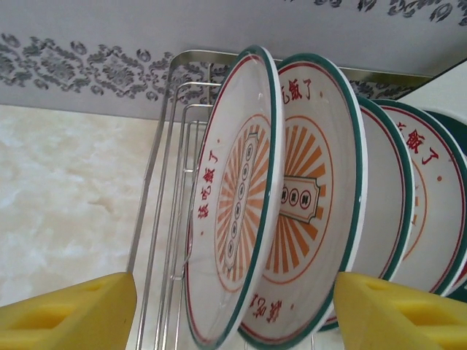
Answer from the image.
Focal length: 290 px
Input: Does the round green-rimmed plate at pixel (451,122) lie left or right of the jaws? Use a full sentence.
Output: For alignment with the round green-rimmed plate at pixel (451,122), the direction of travel is right.
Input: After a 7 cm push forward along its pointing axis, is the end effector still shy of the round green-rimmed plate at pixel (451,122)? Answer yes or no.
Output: yes
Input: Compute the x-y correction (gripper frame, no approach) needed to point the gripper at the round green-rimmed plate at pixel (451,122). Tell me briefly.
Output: It's 15.5 cm to the right and 2.0 cm up.
